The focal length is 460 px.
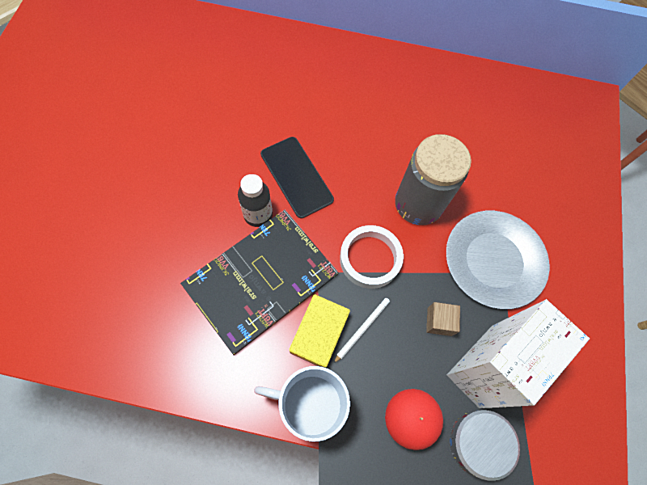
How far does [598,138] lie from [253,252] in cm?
64.6

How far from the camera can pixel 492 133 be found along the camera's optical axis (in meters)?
0.820

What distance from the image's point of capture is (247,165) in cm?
77.5

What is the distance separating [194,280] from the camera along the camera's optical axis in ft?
2.248

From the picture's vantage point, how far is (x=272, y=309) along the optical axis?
0.675 m

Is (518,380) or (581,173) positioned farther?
(581,173)

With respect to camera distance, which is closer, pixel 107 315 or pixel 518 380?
pixel 518 380

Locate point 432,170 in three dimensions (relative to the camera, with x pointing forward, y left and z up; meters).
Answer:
(0.617, -0.146, 0.096)

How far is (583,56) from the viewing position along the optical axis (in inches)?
32.82

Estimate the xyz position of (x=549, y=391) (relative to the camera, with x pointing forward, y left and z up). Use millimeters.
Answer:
(664, -327, -216)

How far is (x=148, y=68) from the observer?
2.751 ft

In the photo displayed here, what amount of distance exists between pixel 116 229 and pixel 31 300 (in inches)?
6.19

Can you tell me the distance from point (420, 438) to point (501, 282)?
0.278 metres

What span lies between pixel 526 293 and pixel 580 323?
9.6 cm

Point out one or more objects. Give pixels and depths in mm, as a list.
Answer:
- block [443, 319]: 654 mm
- sponge [319, 331]: 648 mm
- box [518, 358]: 511 mm
- book [259, 281]: 689 mm

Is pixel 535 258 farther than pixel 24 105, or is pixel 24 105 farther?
pixel 24 105

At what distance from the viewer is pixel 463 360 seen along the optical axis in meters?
0.643

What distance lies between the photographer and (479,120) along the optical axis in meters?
0.830
